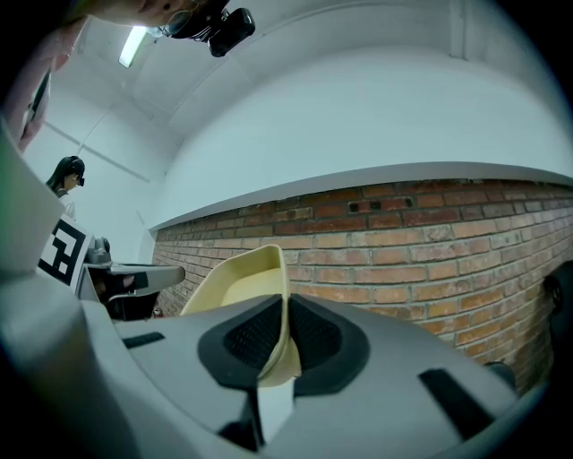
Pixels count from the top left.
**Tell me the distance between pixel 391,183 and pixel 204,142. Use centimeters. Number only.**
151.6

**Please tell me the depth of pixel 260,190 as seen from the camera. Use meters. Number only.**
0.478

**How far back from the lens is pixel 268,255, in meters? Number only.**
0.186

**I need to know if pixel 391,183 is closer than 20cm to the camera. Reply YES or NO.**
NO.

